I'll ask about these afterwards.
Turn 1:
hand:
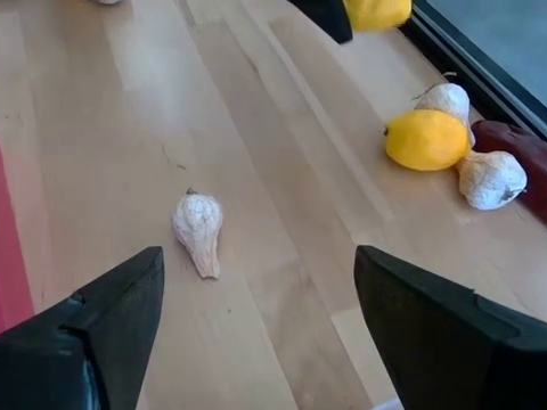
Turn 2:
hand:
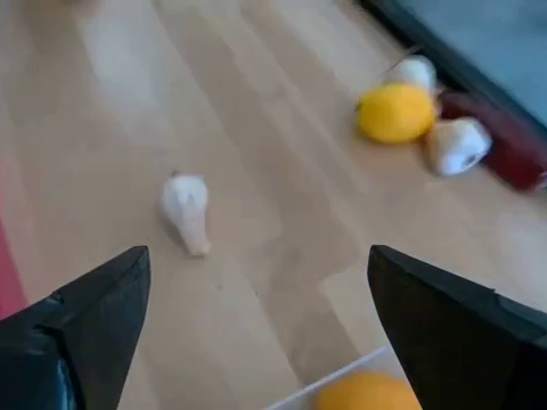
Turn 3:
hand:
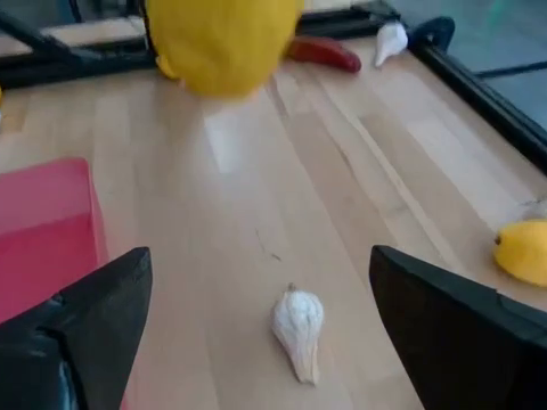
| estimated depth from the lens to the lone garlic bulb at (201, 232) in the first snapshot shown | 27.7 cm. |
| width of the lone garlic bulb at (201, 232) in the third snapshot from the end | 3.4 cm. |
